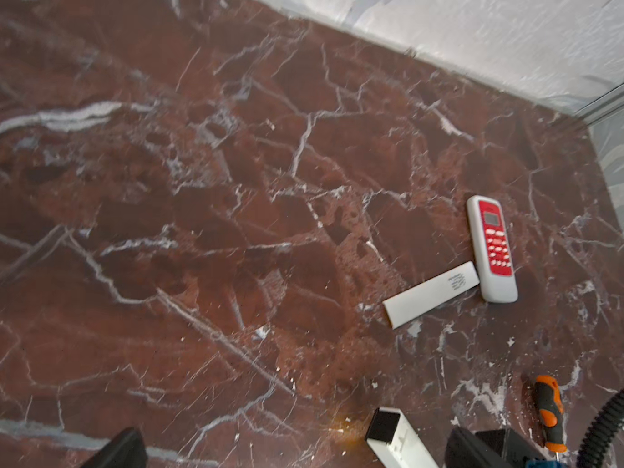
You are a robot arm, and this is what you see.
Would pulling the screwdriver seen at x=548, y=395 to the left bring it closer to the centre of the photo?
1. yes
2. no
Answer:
1
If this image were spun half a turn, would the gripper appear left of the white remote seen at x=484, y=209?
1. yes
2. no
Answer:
2
